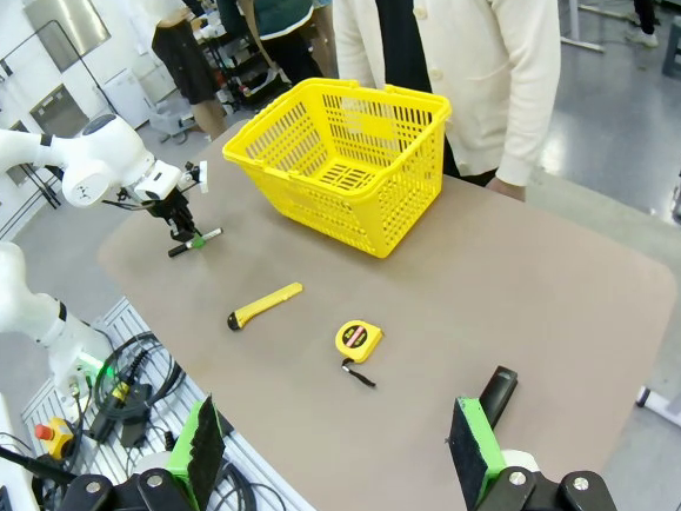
The distance from the camera to the spot at (660, 379) is one hundred eighteen centimetres.
The 3D distance between the spot at (660, 379) and the spot at (40, 320) comes to one hundred eighty-eight centimetres.
Seen from the camera, the spot at (167, 118) lies at a depth of three hundred forty-one centimetres.
The spot at (511, 11) sits fifty-six centimetres from the camera.
Looking at the spot at (14, 199) and the spot at (151, 78), the one further back is the spot at (151, 78).
The spot at (40, 320) sits seventy-seven centimetres from the camera.
The Euclidean distance from the spot at (14, 199) to the spot at (167, 118) measures one hundred ninety centimetres.
